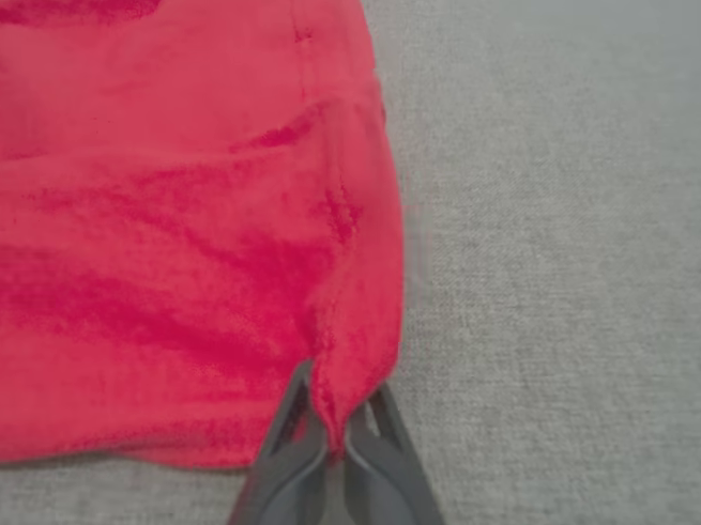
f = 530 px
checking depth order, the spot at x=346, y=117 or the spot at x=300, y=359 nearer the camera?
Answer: The spot at x=300, y=359
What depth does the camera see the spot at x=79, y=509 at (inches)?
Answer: 3.5 inches
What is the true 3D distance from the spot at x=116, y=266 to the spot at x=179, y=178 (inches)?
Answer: 1.1 inches
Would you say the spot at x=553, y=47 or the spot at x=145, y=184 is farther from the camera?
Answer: The spot at x=553, y=47
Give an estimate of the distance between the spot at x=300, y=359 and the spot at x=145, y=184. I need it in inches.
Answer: 2.5 inches
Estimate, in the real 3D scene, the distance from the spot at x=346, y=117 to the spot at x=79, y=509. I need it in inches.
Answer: 4.3 inches
